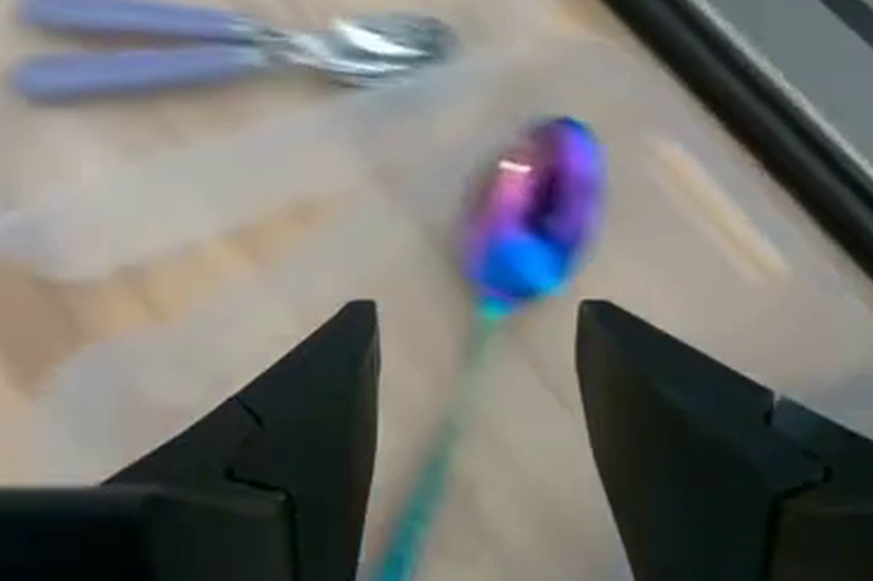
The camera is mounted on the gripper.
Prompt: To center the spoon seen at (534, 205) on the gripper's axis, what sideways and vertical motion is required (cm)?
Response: Shift 2.7 cm right and 3.6 cm down.

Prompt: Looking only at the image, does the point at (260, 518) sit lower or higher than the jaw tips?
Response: In the image, the point at (260, 518) appears lower than the jaw tips.

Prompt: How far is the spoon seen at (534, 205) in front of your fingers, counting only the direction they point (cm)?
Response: The spoon seen at (534, 205) is 14.0 cm ahead.

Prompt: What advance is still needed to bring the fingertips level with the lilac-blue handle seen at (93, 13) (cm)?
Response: Looks like 20.6 cm.

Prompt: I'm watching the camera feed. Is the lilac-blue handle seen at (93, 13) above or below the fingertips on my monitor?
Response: In the picture, the lilac-blue handle seen at (93, 13) is above the fingertips.

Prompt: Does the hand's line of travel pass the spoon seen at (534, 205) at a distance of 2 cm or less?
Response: no

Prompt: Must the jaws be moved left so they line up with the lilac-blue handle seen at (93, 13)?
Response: yes

